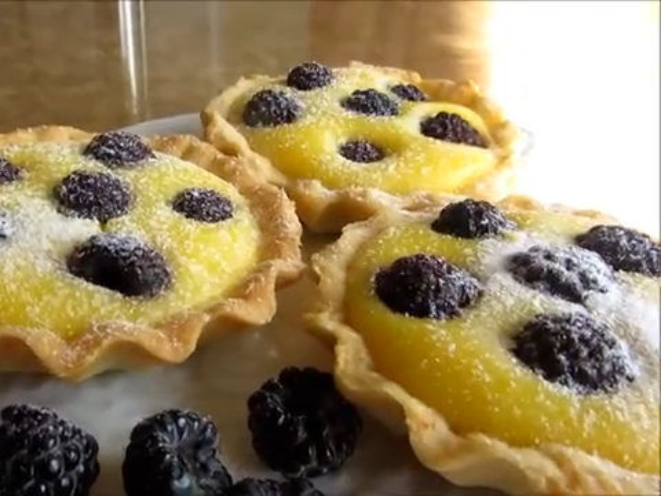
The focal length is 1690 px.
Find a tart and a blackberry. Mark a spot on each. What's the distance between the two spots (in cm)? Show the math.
Tart: pixel (73, 251), depth ≈ 36.6 cm
Blackberry: pixel (574, 353), depth ≈ 32.8 cm
Difference in the image plane ≈ 10.3 cm
Depth difference = 36.6 - 32.8 = 3.8 cm
Straight-line distance = sqrt(difference in the image plane^2 + depth difference^2) = sqrt(10.3^2 + 3.8^2) = 11.0 cm
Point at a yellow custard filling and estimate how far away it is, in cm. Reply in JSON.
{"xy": [55, 236], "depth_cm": 37.0}
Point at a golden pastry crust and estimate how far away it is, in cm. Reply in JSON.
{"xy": [101, 334], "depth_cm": 34.5}
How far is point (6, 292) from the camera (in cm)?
35.5
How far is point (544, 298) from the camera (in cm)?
34.7
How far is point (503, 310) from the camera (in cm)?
34.3
